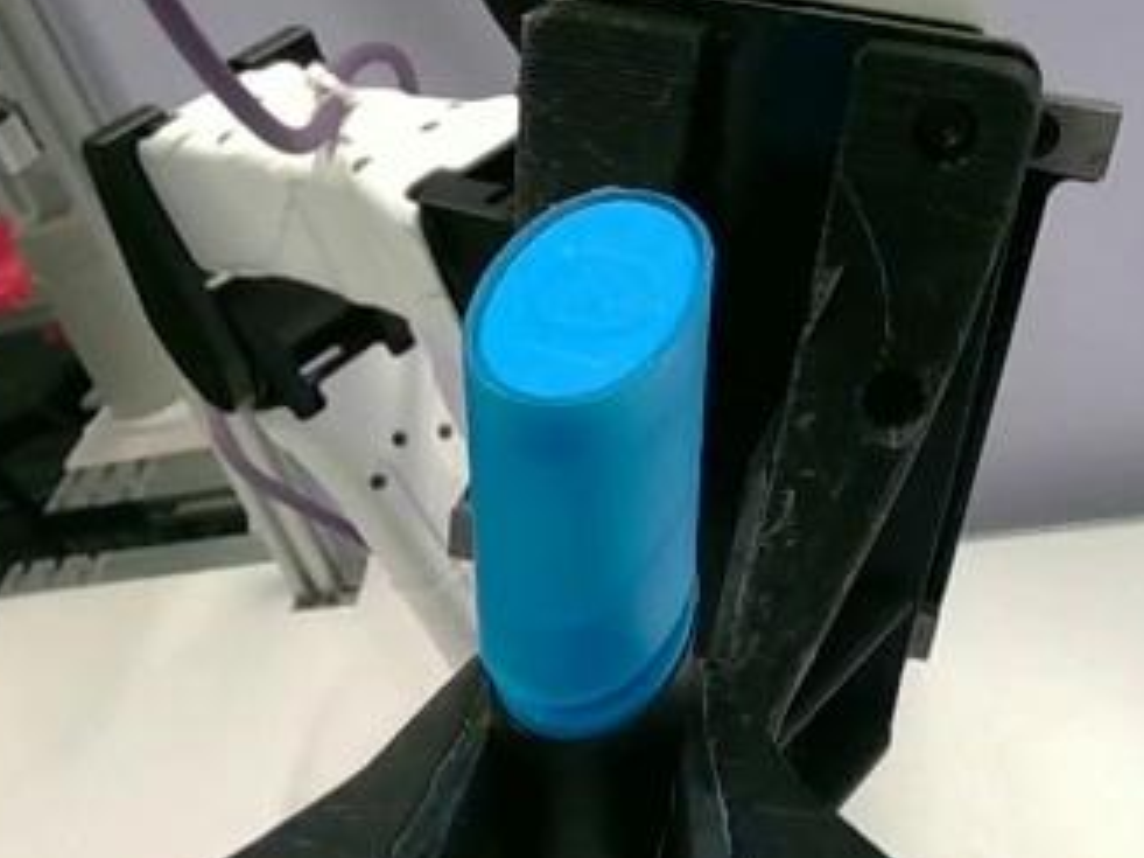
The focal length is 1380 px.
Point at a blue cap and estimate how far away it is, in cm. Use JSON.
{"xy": [592, 316], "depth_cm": 9.4}
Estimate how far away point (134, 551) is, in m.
1.06
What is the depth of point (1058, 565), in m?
0.82
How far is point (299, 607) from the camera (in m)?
0.95
